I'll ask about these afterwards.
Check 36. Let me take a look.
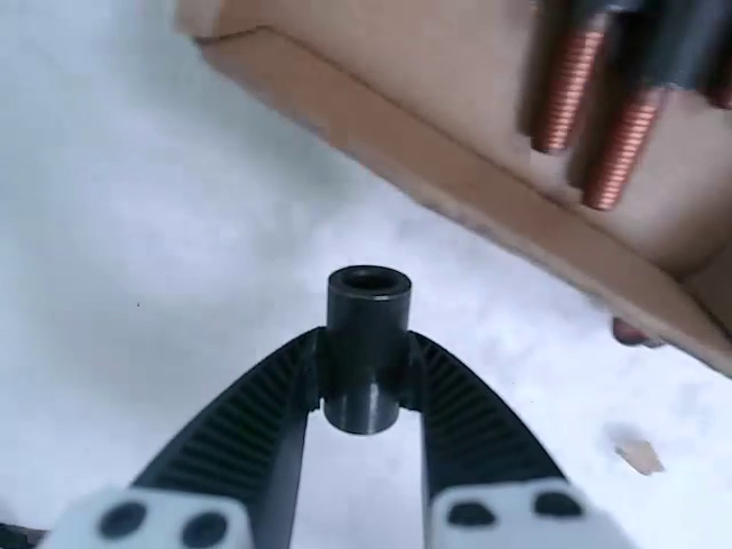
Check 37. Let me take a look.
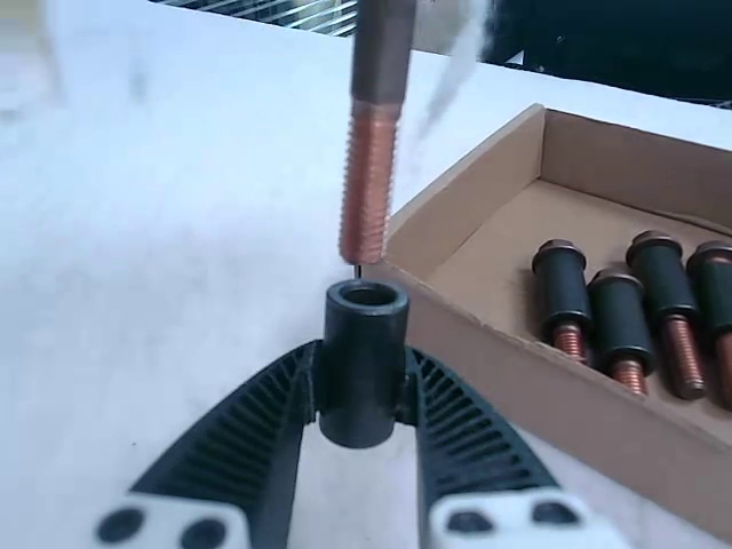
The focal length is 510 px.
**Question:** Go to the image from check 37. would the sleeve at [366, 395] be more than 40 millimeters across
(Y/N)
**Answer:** N.

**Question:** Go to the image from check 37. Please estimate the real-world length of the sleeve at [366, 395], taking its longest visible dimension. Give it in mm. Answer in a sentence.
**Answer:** It's about 41 millimeters long.

